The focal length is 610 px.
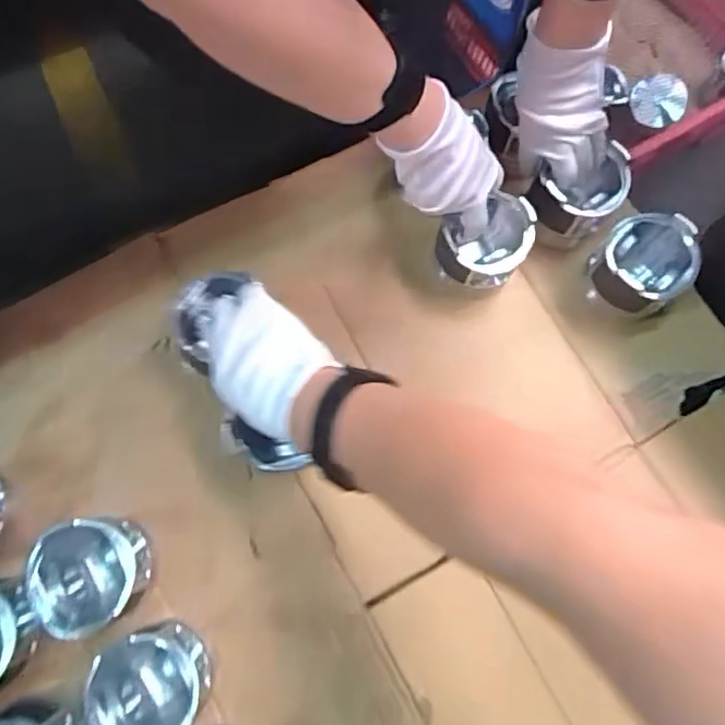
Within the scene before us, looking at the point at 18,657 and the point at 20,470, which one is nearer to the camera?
the point at 18,657

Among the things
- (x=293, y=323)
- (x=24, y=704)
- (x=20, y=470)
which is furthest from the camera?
(x=20, y=470)

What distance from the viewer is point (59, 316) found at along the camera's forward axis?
60.9 centimetres

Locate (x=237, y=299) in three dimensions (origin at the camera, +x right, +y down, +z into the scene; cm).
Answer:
(-9.5, -4.8, 45.4)

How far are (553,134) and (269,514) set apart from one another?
1.409 feet

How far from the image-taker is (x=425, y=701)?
535 mm

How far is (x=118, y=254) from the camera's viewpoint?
61.6 cm

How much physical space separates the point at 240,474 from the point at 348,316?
7.14 inches

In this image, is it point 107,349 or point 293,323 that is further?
point 107,349

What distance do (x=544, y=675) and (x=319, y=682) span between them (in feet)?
0.614

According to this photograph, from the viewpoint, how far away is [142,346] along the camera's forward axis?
59.2 centimetres

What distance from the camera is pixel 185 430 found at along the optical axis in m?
0.568

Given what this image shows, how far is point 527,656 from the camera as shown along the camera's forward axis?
53.7cm

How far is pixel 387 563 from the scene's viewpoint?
22.22 inches

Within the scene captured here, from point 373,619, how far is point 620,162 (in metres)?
0.473

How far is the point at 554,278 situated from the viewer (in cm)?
63.4

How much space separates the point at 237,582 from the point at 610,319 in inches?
17.29

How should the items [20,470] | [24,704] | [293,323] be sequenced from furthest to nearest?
[20,470] → [24,704] → [293,323]

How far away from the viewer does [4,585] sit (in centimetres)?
49.9

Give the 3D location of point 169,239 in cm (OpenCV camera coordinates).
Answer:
(-20.0, -12.8, 61.6)

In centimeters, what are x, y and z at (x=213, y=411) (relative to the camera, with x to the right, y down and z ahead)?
(-14.1, 4.4, 57.6)

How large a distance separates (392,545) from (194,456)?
0.197 m
